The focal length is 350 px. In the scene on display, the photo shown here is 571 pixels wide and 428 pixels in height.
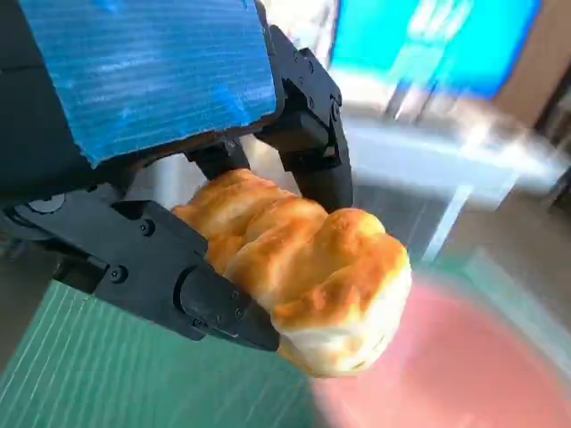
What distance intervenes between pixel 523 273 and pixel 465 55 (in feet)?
4.758

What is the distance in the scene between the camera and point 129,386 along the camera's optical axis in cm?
29.1

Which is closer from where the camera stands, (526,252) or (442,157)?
(442,157)

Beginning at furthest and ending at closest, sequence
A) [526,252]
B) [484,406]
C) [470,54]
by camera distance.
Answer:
[526,252], [470,54], [484,406]

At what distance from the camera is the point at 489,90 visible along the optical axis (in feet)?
3.203

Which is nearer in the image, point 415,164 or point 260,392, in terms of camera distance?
point 260,392

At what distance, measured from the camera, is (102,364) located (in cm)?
30.3

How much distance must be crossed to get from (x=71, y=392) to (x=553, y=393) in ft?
1.216

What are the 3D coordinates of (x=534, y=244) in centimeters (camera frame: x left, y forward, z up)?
(-158.9, 219.8, -18.0)

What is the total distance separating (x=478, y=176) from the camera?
103.1 cm

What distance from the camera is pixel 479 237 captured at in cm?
213.9

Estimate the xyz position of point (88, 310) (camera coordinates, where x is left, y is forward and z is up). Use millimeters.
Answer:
(196, 348, -95)

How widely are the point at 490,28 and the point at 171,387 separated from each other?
1.073 meters

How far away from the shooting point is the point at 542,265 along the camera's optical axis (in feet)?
6.538

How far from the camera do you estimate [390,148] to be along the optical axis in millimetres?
993

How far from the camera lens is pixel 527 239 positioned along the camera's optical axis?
2242mm

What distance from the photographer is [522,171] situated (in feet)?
3.297

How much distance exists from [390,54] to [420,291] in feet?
2.660

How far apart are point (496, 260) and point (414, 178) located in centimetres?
124.0

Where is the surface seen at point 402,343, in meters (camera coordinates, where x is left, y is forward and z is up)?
(-0.114, 0.335, -0.123)

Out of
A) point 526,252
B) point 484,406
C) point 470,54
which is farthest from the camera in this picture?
point 526,252

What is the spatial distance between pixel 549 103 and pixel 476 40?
2.510 meters
